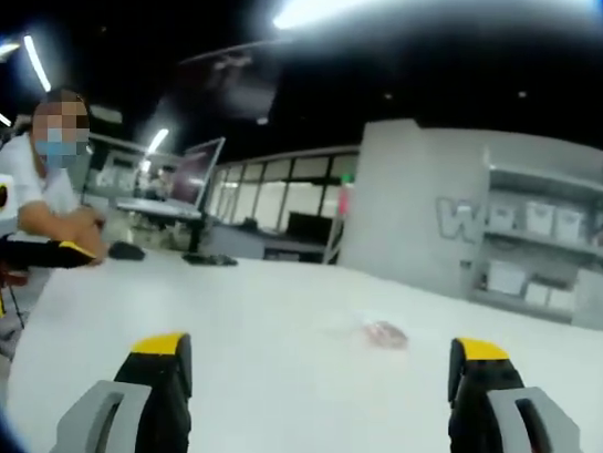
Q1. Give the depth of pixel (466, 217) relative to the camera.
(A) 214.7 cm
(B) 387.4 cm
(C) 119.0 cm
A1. A

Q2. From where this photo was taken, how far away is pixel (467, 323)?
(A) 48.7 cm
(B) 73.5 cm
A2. A

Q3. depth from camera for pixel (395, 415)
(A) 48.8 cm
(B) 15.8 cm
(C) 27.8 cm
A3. B

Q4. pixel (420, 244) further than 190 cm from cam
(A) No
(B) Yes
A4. B

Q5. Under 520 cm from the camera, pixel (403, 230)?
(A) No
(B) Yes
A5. B

